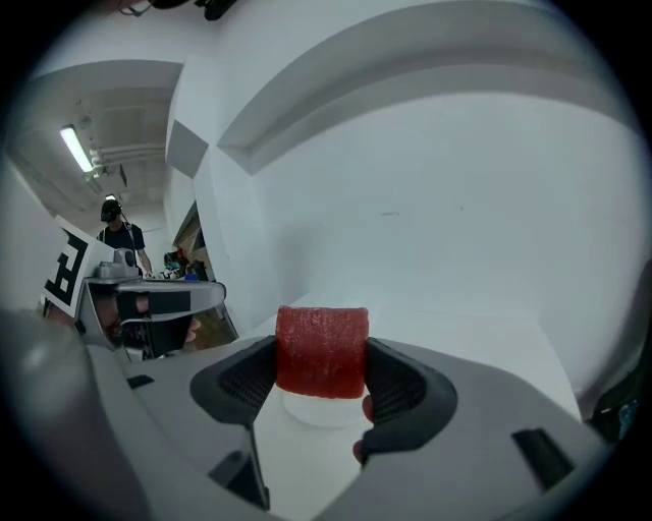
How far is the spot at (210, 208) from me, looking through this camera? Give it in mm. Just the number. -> 574
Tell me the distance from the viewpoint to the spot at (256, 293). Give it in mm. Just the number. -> 674
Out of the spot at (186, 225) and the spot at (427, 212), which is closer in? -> spot at (427, 212)
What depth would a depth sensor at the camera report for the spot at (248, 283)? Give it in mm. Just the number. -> 645
